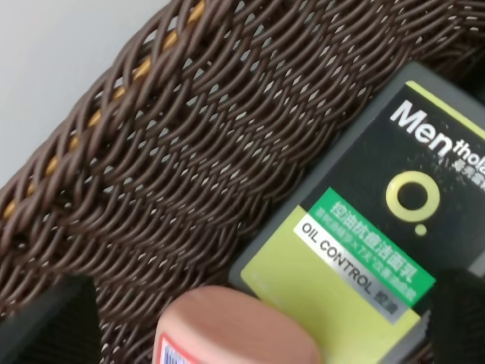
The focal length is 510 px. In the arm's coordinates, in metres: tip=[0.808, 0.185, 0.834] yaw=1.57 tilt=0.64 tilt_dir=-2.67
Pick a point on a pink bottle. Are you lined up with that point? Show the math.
Pink bottle: pixel (237, 330)
Spot straight below the gripper: (306, 277)
Error right in the picture ~ -0.016 m
Error up in the picture ~ -0.014 m
Picture right, in the arm's axes = (cos(yaw), sin(yaw)) = (cos(1.57), sin(1.57)) = (0.001, 1.000)
Picture up, in the arm's axes = (-sin(yaw), cos(yaw)) = (-1.000, 0.001)
Move = error right * picture right + error up * picture up = -0.016 * (0.001, 1.000) + (-0.014) * (-1.000, 0.001) = (0.014, -0.016) m
Goal = tip + move = (0.808, 0.185) + (0.014, -0.016) = (0.822, 0.169) m
Distance to move = sqrt(0.014**2 + (-0.016)**2) = 0.021 m
Lined up (within 0.02 m)? 0.021 >= 0.02, so no
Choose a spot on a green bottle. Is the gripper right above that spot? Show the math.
Green bottle: pixel (372, 238)
Spot straight below the gripper: (306, 277)
Error right in the picture ~ 0.022 m
Error up in the picture ~ 0.013 m
Picture right, in the arm's axes = (cos(yaw), sin(yaw)) = (cos(1.57), sin(1.57)) = (0.001, 1.000)
Picture up, in the arm's axes = (-sin(yaw), cos(yaw)) = (-1.000, 0.001)
Move = error right * picture right + error up * picture up = 0.022 * (0.001, 1.000) + 0.013 * (-1.000, 0.001) = (-0.013, 0.022) m
Goal = tip + move = (0.808, 0.185) + (-0.013, 0.022) = (0.795, 0.207) m
Distance to move = sqrt((-0.013)**2 + 0.022**2) = 0.026 m
Lined up (within 0.02 m)? 0.026 >= 0.02, so no
